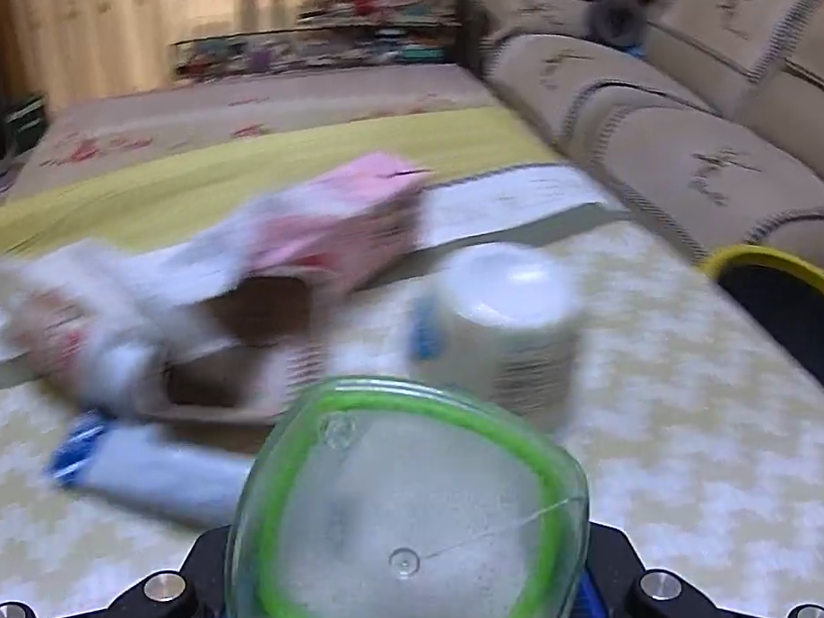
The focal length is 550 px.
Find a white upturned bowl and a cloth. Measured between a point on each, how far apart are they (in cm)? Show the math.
White upturned bowl: at (504, 331), depth ~ 21.2 cm
Cloth: at (87, 331), depth ~ 20.8 cm
Difference in the image plane ~ 17.3 cm
Depth difference = 21.2 - 20.8 = 0.4 cm
Straight-line distance = sqrt(difference in the image plane**2 + depth difference**2) = sqrt(17.3**2 + 0.4**2) = 17.3 cm
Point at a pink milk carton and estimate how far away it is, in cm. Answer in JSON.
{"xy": [356, 223], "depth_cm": 26.6}
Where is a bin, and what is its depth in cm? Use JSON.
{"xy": [768, 255], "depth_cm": 46.4}
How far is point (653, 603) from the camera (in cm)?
6.9
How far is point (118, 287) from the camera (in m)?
0.21
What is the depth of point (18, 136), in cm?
192.3
